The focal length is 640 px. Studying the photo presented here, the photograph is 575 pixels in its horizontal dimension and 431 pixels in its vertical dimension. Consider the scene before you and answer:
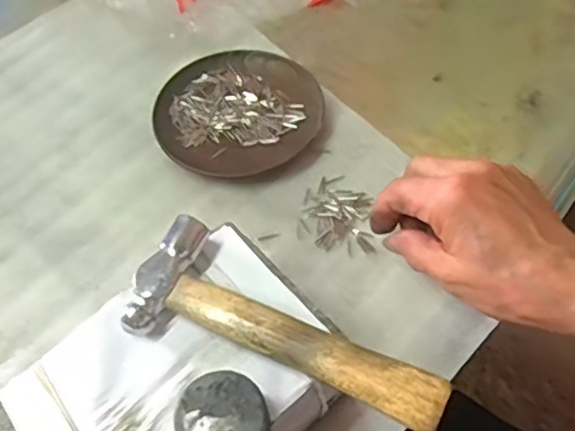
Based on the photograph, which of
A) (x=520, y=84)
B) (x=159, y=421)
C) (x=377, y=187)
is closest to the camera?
(x=159, y=421)

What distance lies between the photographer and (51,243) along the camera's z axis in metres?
0.409

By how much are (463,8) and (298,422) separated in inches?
13.98

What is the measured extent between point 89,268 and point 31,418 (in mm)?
126

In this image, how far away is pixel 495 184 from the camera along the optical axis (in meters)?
0.310

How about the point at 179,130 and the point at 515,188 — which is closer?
the point at 515,188

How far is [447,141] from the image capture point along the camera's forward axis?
43.8 centimetres

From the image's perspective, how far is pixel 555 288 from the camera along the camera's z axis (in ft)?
0.948

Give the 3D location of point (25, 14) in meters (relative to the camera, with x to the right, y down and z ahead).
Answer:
(-0.220, -0.169, 0.543)

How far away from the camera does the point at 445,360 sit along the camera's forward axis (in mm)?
341

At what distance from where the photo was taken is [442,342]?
348 mm

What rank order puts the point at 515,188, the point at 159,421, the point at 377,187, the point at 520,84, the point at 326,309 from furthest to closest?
the point at 520,84
the point at 377,187
the point at 326,309
the point at 515,188
the point at 159,421

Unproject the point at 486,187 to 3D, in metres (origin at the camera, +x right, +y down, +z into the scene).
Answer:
(0.095, -0.013, 0.308)

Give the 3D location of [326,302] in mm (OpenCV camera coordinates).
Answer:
(23, 51, 376)

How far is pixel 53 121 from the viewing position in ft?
1.541

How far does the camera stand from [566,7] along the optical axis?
50.0 cm

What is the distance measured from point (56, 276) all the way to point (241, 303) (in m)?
0.159

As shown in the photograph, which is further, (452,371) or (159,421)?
(452,371)

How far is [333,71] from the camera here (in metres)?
0.479

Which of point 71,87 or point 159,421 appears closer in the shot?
point 159,421

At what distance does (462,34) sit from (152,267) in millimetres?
314

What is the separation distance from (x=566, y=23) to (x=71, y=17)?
1.264 ft

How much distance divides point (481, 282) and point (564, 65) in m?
0.234
